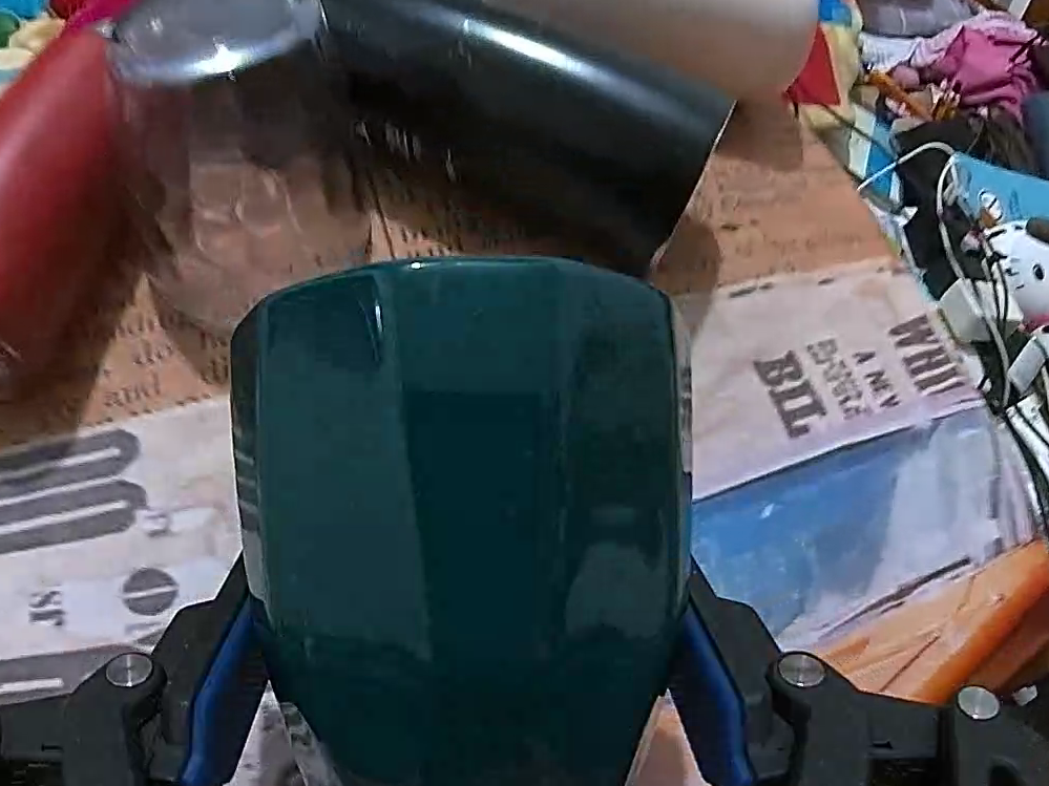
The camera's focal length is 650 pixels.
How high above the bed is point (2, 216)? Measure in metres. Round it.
0.05 m

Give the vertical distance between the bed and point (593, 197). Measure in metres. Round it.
0.03 m

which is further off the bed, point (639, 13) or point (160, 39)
point (160, 39)

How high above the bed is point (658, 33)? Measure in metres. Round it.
0.04 m

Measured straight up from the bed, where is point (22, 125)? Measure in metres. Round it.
0.06 m

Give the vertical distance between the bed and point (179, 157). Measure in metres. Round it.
0.06 m

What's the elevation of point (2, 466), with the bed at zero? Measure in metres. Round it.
0.00 m

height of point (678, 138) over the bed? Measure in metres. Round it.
0.06 m

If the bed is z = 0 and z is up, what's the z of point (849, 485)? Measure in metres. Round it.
0.00 m

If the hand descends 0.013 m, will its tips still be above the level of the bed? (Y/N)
Y

